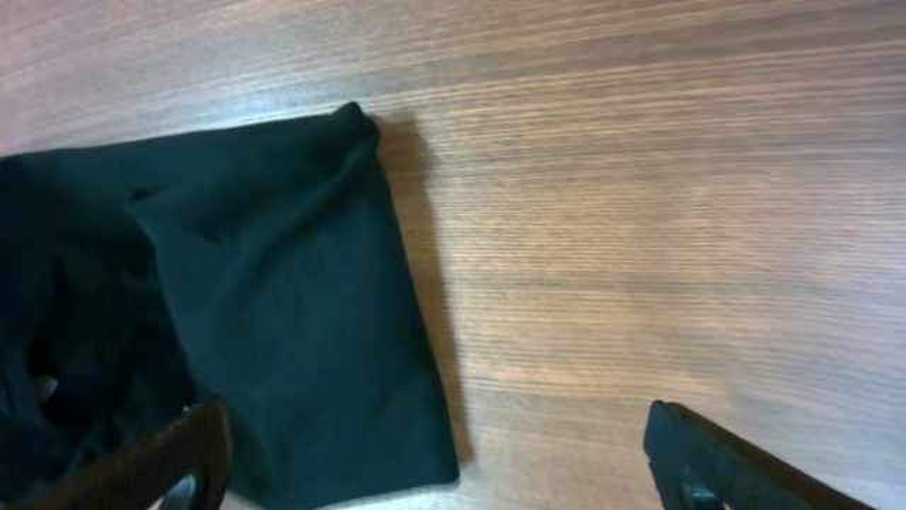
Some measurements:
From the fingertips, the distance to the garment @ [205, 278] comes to 214 mm.
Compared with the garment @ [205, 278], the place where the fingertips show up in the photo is lower.
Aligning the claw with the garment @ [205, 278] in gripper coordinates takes 138 mm left and 49 mm down.
